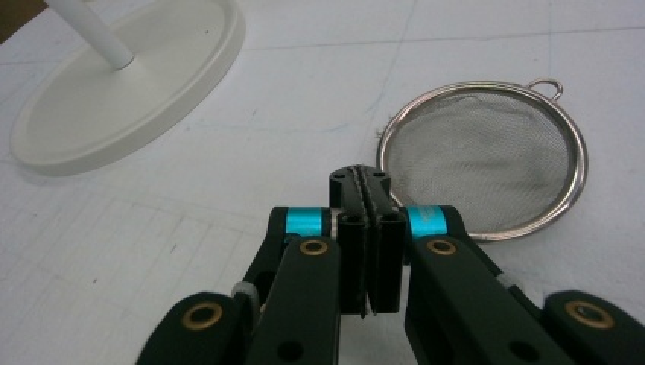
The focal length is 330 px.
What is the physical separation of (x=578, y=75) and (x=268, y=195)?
145 millimetres

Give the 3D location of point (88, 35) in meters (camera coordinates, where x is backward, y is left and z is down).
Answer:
(-0.244, 0.173, -0.109)

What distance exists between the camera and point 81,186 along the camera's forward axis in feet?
0.687

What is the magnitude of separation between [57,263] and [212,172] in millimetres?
96

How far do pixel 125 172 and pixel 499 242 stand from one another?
20.4 cm

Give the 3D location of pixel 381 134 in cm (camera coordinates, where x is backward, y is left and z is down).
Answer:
(-15.5, -2.8, -2.2)

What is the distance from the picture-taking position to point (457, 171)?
132 mm

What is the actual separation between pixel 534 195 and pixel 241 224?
11.8 centimetres

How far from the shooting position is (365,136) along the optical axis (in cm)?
15.8

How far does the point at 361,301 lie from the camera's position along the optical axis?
7.7cm

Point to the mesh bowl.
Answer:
(486, 163)

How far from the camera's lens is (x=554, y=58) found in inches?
5.83

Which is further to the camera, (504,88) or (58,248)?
(58,248)

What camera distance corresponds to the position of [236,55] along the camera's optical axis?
0.783 feet

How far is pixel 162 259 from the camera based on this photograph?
15.4cm

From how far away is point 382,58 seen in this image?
18.7cm

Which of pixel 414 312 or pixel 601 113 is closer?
pixel 414 312
